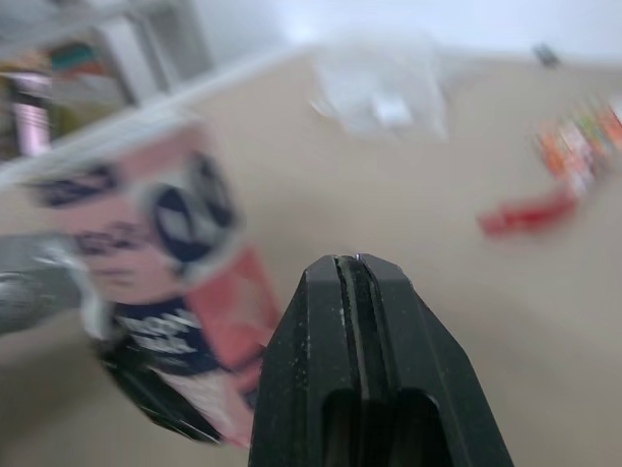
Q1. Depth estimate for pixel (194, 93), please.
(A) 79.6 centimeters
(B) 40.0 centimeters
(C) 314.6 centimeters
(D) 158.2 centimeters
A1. A

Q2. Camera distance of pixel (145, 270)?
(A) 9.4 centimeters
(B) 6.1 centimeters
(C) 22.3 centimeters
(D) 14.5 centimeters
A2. D

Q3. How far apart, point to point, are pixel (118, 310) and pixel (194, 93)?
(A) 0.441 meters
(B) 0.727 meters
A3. B

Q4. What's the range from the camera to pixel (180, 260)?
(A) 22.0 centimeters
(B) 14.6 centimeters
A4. B

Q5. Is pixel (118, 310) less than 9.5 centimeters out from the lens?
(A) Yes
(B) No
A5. B

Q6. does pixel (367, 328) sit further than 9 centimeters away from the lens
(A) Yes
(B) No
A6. B

